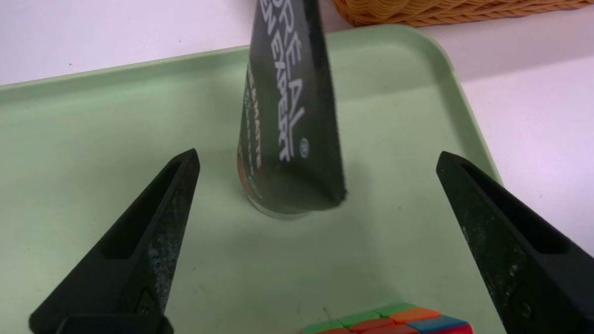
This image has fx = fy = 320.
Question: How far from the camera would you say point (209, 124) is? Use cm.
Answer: ~18.7 centimeters

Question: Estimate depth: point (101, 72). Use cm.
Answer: ~18.3 centimeters

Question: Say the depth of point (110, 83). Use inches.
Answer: ~7.3 inches

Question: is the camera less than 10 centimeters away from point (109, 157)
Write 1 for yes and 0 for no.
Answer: 0

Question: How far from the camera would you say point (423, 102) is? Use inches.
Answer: ~7.9 inches

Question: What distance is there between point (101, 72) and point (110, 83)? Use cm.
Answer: ~0.7 centimeters

